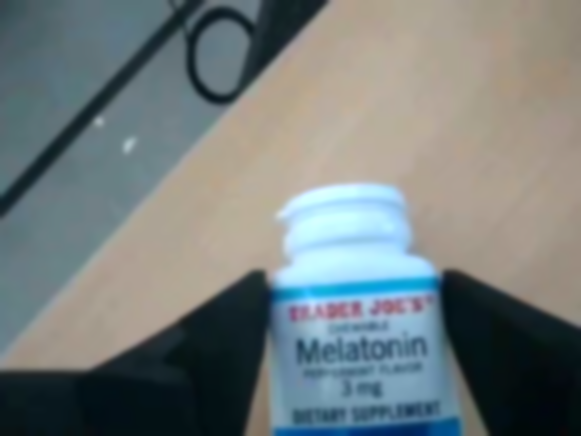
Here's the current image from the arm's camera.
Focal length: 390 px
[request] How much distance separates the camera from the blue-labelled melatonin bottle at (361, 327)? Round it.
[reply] 0.09 m
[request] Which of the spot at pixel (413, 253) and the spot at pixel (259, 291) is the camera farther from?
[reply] the spot at pixel (413, 253)
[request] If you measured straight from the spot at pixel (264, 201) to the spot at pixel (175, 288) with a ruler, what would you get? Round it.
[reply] 0.05 m
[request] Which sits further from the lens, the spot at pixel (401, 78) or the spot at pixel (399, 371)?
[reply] the spot at pixel (401, 78)
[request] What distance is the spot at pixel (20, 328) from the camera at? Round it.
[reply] 1.29 m
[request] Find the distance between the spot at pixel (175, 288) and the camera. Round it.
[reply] 0.15 m
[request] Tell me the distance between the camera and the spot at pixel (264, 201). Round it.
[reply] 0.15 m
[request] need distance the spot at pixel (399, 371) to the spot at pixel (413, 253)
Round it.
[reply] 0.06 m
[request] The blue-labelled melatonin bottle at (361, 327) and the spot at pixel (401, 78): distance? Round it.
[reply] 0.11 m
